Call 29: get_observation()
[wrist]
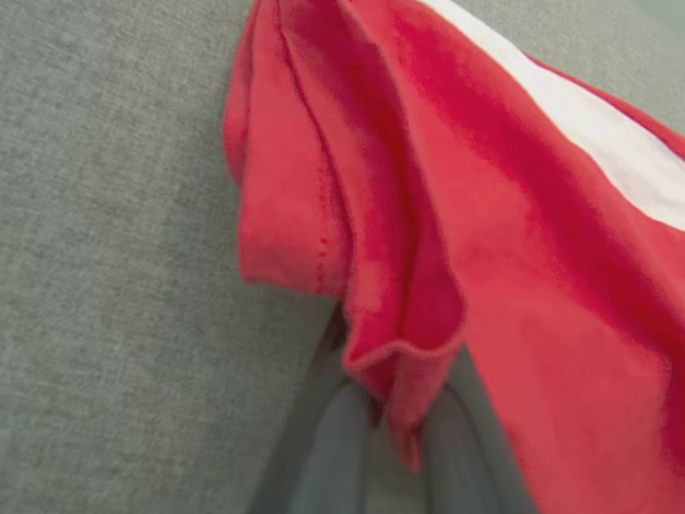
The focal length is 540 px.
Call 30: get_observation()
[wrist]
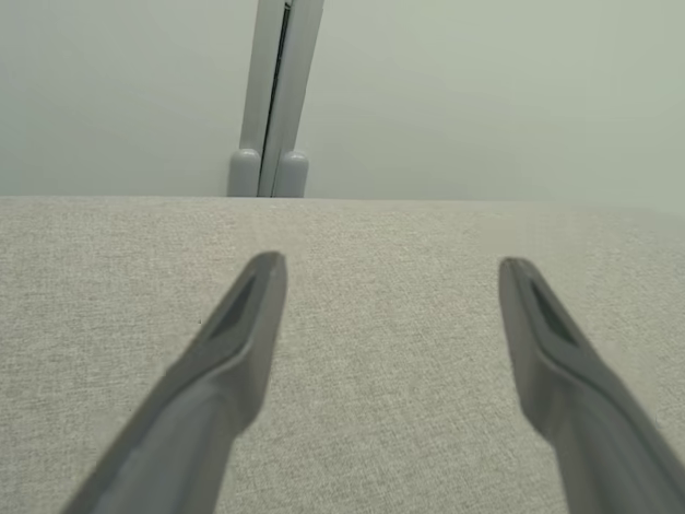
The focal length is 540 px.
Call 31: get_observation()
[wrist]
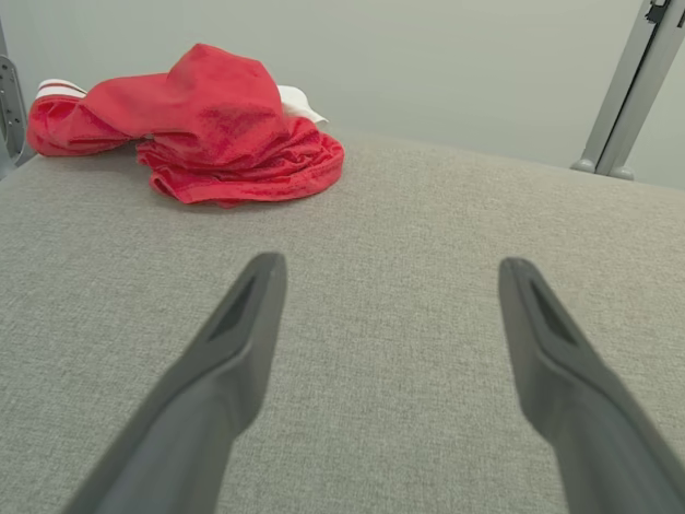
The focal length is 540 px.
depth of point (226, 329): 0.087 m.
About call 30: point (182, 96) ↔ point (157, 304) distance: 0.454 m.
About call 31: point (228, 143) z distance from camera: 0.362 m.
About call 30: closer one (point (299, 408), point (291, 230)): Point (299, 408).
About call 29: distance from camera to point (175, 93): 0.138 m.
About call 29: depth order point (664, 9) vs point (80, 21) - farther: Point (664, 9).
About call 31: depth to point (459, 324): 0.309 m.
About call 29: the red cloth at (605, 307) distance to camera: 0.152 m.
